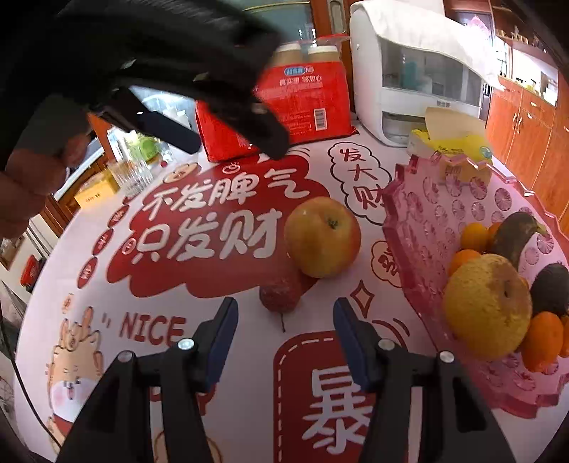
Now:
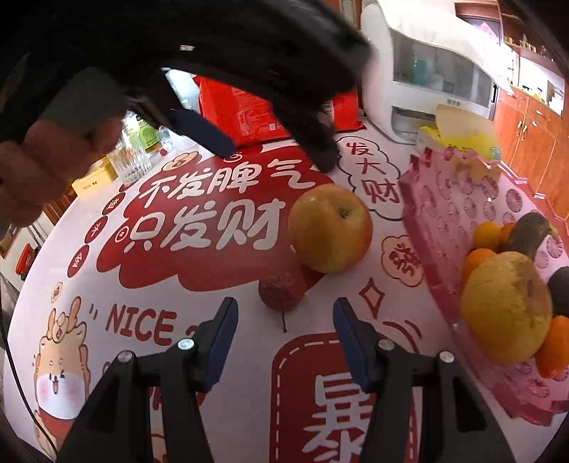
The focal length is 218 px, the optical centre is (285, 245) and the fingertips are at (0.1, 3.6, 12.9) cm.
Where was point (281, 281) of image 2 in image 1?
[279, 287]
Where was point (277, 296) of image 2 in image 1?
[276, 301]
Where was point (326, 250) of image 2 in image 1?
[318, 258]
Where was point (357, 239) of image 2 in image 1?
[347, 247]
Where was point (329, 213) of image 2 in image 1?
[319, 224]
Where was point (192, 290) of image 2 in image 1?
[199, 297]
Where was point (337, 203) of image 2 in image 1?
[327, 215]
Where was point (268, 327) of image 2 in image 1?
[268, 327]
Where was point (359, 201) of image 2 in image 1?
[347, 211]
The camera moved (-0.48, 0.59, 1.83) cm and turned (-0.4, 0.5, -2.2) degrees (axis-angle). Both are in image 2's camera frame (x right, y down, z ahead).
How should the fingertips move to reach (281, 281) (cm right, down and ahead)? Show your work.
In image 1: (279, 287)
Lens distortion: small
With the camera's turn undone = (279, 287) rotated by (0.4, -0.5, 2.2) degrees = (276, 285)
Shift in x = 276 - 281 = -5 px, too small to triangulate
Depth by eye ≈ 14.1 cm
Right of the camera = (x - centre x) × depth / focal length = (281 - 285) × 14.1 / 218 = -0.3 cm
Down from the camera = (y - centre y) × depth / focal length = (281 - 245) × 14.1 / 218 = 2.3 cm
From the fingertips = (right, down, depth) - fingertips = (-0.3, 2.3, 14.1) - (0.1, 3.6, 12.9) = (-0.4, -1.3, 1.2) cm
If I closed now, would that point be between the fingertips? maybe
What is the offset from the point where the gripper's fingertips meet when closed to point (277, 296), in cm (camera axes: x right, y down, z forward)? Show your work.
In image 1: (276, 301)
Lens distortion: small
With the camera's turn undone = (276, 301) rotated by (0.4, -0.5, 2.2) degrees = (272, 299)
Shift in x = 272 - 277 = -5 px, too small to triangulate
Depth by eye ≈ 14.0 cm
Right of the camera = (x - centre x) × depth / focal length = (277 - 285) × 14.0 / 218 = -0.5 cm
Down from the camera = (y - centre y) × depth / focal length = (296 - 245) × 14.0 / 218 = 3.3 cm
From the fingertips = (right, down, depth) - fingertips = (-0.5, 3.3, 14.0) - (0.1, 3.6, 12.9) = (-0.6, -0.3, 1.1) cm
If I closed now, would that point be between the fingertips? maybe
